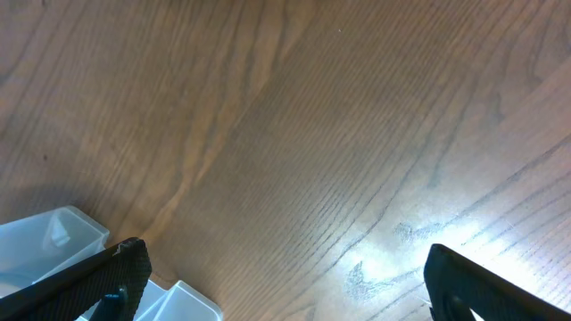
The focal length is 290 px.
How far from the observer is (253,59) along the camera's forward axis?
267 millimetres

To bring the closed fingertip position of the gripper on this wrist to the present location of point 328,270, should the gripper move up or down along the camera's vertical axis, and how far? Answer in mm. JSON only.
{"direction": "down", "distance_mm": 81}

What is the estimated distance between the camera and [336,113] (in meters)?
0.26

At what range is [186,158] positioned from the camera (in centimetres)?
30.4

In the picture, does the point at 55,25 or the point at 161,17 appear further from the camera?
the point at 55,25

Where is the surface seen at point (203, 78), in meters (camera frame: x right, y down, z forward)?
(-0.077, -0.078, 0.280)

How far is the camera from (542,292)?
0.26 m

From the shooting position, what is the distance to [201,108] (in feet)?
0.94

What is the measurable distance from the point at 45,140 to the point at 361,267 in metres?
0.38

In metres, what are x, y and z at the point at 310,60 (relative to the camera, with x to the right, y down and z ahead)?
(0.024, -0.088, 0.257)

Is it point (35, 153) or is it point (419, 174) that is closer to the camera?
point (419, 174)

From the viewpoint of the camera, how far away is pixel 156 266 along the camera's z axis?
0.34 metres

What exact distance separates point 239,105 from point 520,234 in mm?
281

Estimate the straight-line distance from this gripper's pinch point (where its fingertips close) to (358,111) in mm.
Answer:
194

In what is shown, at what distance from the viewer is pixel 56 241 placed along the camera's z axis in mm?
320

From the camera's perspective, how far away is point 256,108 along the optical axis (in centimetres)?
27.6

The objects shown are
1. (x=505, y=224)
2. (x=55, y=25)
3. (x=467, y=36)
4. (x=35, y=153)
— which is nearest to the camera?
(x=467, y=36)

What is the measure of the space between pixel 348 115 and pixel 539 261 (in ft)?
0.71

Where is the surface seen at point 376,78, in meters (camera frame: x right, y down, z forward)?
(0.081, -0.070, 0.249)

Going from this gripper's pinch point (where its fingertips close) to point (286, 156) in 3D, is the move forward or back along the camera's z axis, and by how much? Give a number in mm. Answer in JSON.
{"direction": "forward", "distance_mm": 187}

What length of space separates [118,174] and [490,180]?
14.75 inches

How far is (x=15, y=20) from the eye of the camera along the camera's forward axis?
0.31m

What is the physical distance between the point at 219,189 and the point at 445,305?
24.9cm

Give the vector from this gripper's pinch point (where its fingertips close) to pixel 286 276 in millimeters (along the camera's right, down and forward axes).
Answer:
(4, 92, 217)

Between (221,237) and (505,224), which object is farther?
(221,237)

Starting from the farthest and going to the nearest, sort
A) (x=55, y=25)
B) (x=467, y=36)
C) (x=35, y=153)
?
1. (x=35, y=153)
2. (x=55, y=25)
3. (x=467, y=36)

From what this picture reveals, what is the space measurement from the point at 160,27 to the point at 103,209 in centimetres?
22.0
